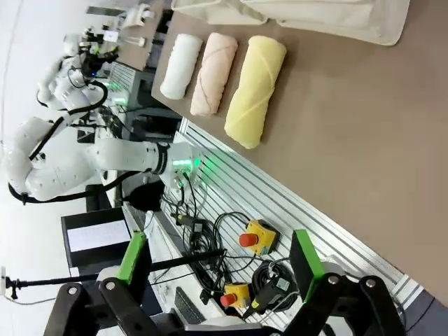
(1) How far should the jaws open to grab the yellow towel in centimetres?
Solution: 7
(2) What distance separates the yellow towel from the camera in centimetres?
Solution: 46
